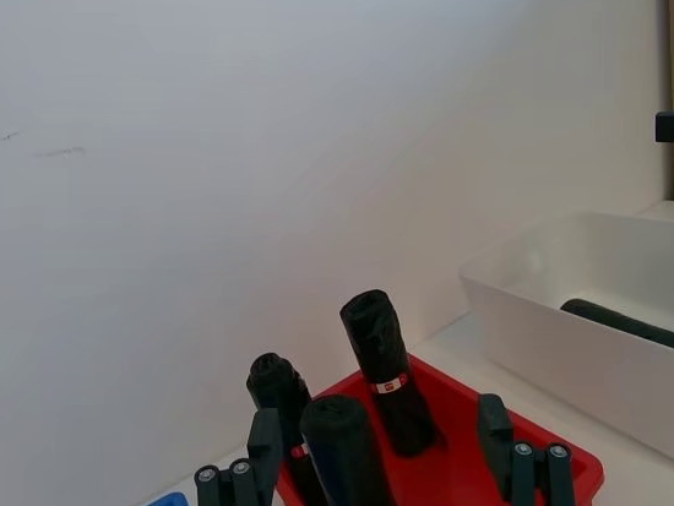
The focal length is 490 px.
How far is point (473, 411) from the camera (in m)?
0.406
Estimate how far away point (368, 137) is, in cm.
54.9
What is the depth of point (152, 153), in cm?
44.6
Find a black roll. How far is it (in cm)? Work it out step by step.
Location: (343, 457)
Edges: (317, 469), (377, 448)
Span in pixels = √((377 - 317)² + (469 - 448)²) = 64 px
Actual span ≈ 3.7 cm
Depth = focal length · actual span / span in pixels = 490 · 3.7 / 64 = 28.3 cm
